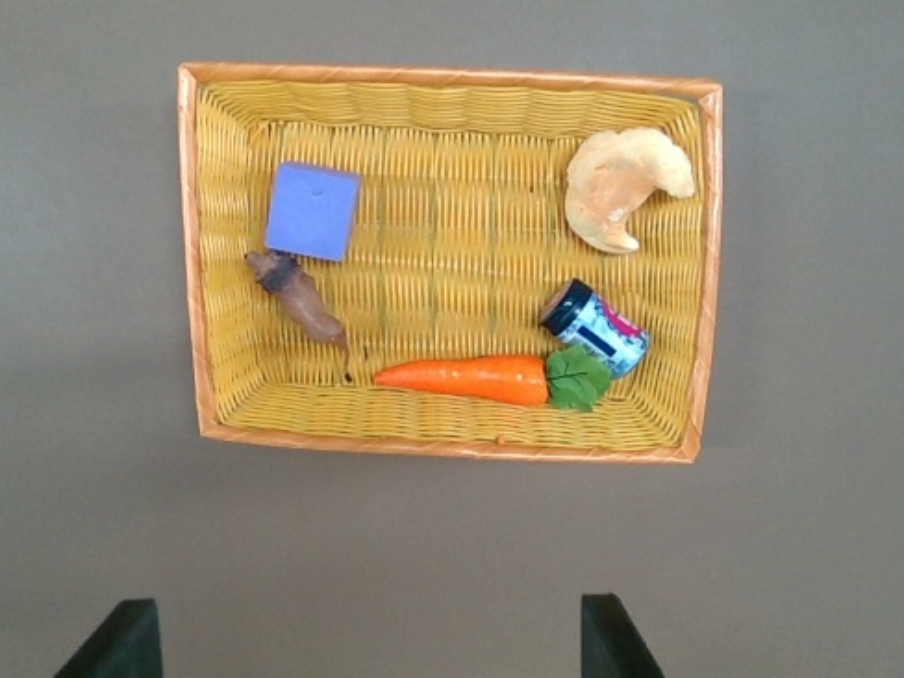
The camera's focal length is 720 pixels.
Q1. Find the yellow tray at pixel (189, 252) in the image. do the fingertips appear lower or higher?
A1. In the image, the fingertips appear lower than the yellow tray at pixel (189, 252).

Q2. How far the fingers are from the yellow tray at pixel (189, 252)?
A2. Something like 418 millimeters.

